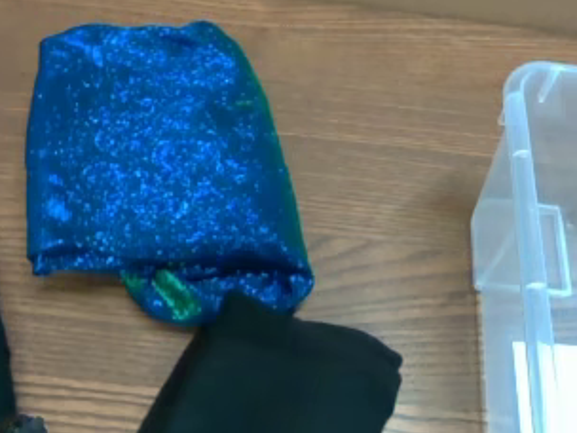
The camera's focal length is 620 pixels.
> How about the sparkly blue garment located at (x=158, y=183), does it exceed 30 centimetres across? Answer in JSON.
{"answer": false}
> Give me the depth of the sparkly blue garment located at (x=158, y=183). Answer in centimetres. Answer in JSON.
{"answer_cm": 38.9}
